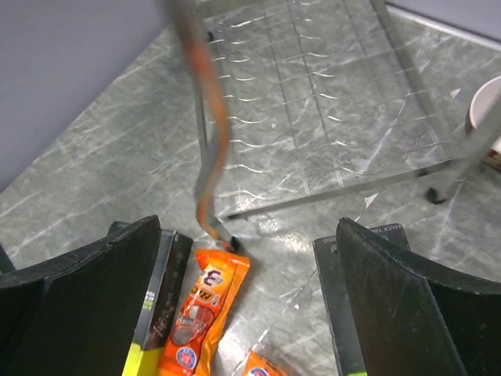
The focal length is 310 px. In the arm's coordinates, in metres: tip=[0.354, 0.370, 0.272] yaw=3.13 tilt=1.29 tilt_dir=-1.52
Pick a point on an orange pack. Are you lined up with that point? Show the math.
Orange pack: at (196, 334)
Where the gripper would land if lowered straight down: (303, 282)
Offset right in the picture ≈ -0.123 m
Offset up in the picture ≈ -0.059 m
Picture right, in the arm's axes = (cos(yaw), sin(yaw)) = (cos(3.13), sin(3.13)) = (-1.000, 0.012)
Picture up, in the arm's axes = (-sin(yaw), cos(yaw)) = (-0.012, -1.000)
Move = offset right × picture right + offset up × picture up = -0.123 × (-1.000, 0.012) + (-0.059) × (-0.012, -1.000) = (0.124, 0.058) m
Goal = tip + move = (0.354, 0.370) + (0.124, 0.058) = (0.478, 0.428) m
Length of the move = √(0.124² + 0.058²) = 0.137 m
Lined up (within 0.02 m)? 0.137 ≥ 0.02, so no
